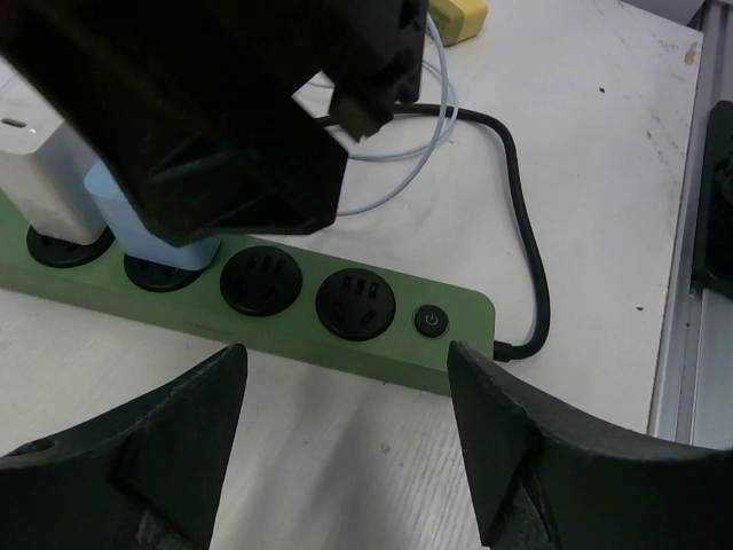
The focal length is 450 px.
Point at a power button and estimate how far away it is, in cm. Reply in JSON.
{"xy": [431, 320], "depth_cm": 20.3}
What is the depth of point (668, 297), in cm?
26.9
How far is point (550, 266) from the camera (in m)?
0.27
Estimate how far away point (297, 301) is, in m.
0.20
